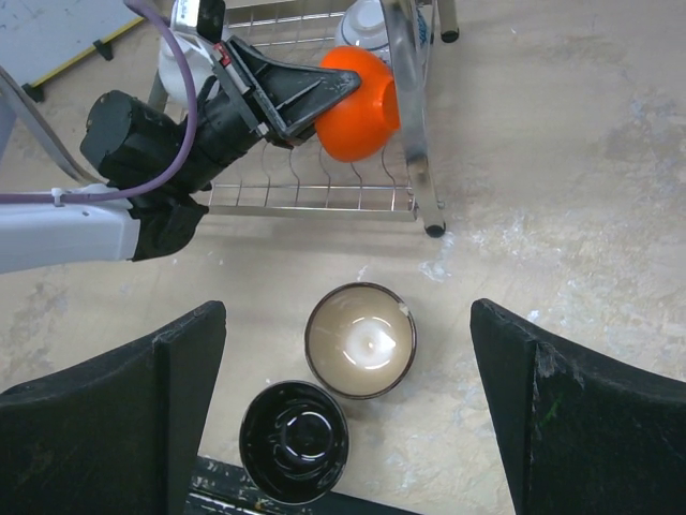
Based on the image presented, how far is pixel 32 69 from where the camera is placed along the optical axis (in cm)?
70.7

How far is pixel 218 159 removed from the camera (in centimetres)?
40.3

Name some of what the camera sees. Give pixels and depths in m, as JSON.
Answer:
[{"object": "tan bowl", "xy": [361, 340], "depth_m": 0.457}]

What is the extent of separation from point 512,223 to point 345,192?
0.199 m

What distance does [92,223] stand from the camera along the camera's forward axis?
1.168ft

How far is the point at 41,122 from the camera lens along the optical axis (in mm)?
419

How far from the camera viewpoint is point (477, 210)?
18.55 inches

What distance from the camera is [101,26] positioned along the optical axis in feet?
2.260

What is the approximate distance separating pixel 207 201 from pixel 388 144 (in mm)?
256

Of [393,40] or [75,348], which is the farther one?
[75,348]

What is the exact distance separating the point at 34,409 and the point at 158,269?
54.9 cm

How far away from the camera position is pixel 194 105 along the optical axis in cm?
36.1

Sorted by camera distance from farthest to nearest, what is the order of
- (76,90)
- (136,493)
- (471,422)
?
(76,90), (471,422), (136,493)

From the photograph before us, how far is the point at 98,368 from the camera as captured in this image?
0.290 ft

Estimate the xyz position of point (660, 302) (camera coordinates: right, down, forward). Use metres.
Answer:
(0.299, 0.037, 0.400)

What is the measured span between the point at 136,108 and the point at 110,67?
47.8 cm

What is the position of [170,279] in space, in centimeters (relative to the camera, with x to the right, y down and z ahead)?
(-23.9, 2.1, 55.9)

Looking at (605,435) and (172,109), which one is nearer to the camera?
(605,435)
